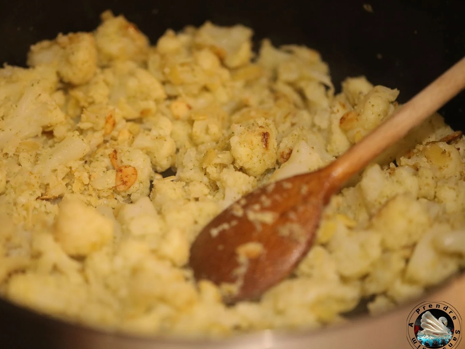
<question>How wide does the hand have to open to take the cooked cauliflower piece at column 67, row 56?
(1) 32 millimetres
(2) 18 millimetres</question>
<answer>(1)</answer>
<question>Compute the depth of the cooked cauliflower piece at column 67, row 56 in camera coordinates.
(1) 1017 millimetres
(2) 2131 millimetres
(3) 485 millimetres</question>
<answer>(3)</answer>
